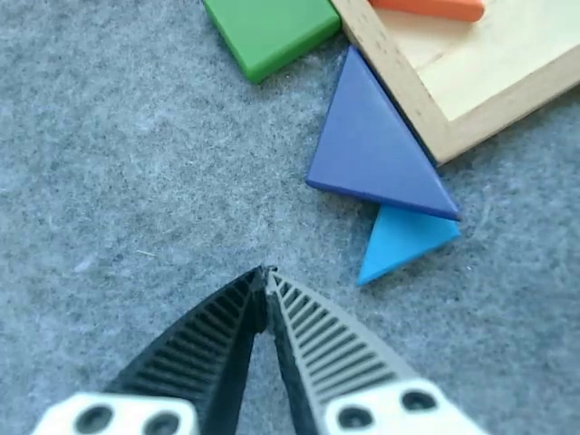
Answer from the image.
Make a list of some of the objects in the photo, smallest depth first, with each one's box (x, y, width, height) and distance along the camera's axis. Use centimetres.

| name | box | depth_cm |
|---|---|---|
| dark blue triangle block | [306, 46, 154, 174] | 12.2 |
| light blue triangle block | [357, 206, 102, 79] | 12.2 |
| wooden tray | [332, 0, 248, 164] | 13.0 |
| green block | [204, 0, 136, 82] | 13.4 |

